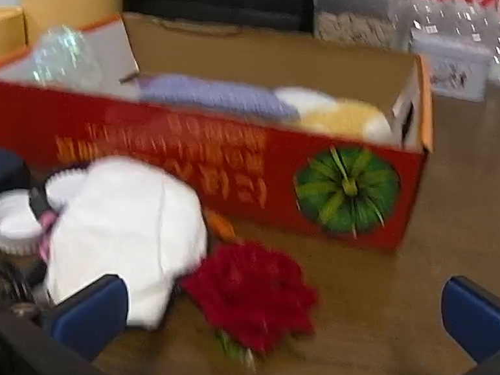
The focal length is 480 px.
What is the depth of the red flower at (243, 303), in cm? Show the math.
Actual size ≈ 4.8 cm
Opposite edges: (213, 326), (298, 265)
Apparent size = √((298 − 213)² + (326 − 265)²) = 105 px
Distance = focal length × actual size / apparent size = 480 × 4.8 / 105 = 21.9 cm
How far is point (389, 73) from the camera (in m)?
0.457
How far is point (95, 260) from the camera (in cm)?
21.6
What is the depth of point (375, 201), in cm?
26.6
